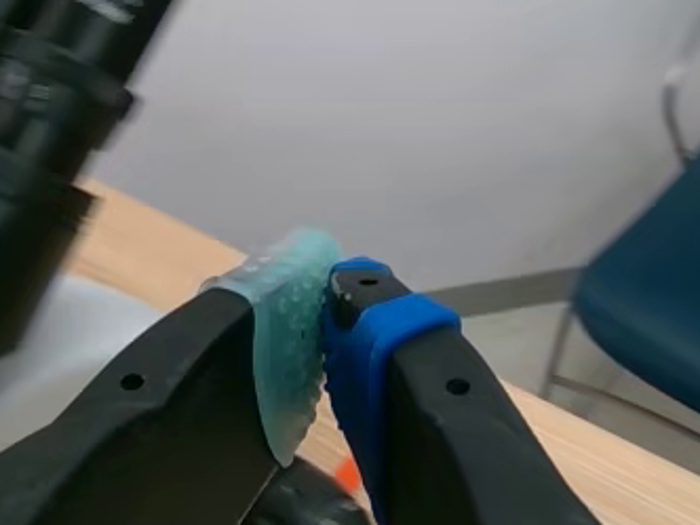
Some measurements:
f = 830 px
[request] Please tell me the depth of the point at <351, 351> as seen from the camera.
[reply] 10.9cm.
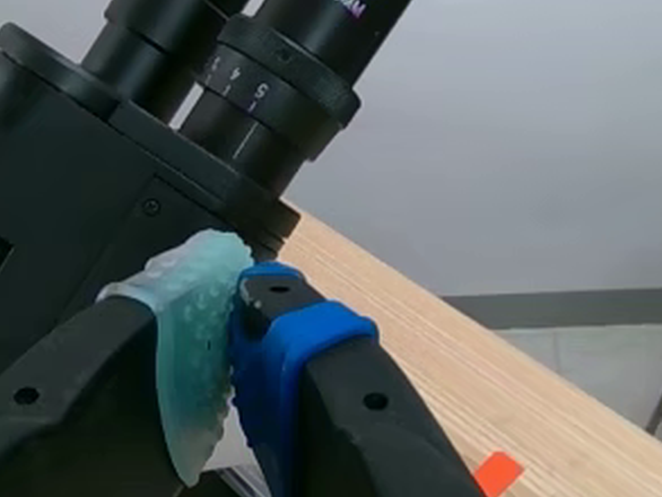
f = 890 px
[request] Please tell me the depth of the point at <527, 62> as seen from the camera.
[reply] 111.2cm.
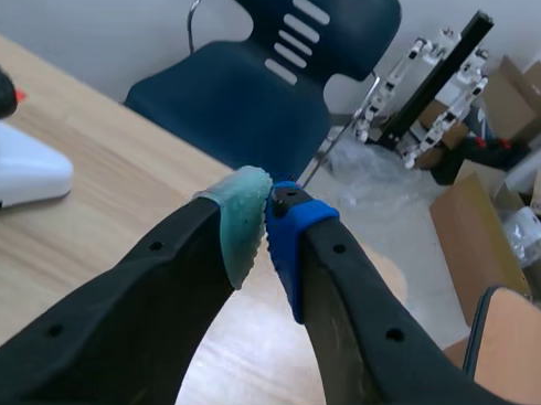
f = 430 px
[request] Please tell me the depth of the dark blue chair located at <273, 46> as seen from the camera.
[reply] 124.4cm.
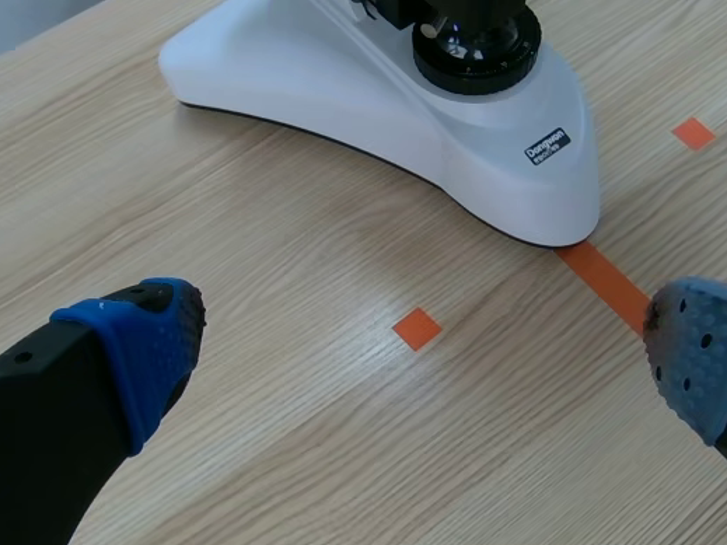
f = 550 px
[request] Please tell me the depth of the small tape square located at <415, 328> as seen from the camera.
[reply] 29.9cm.
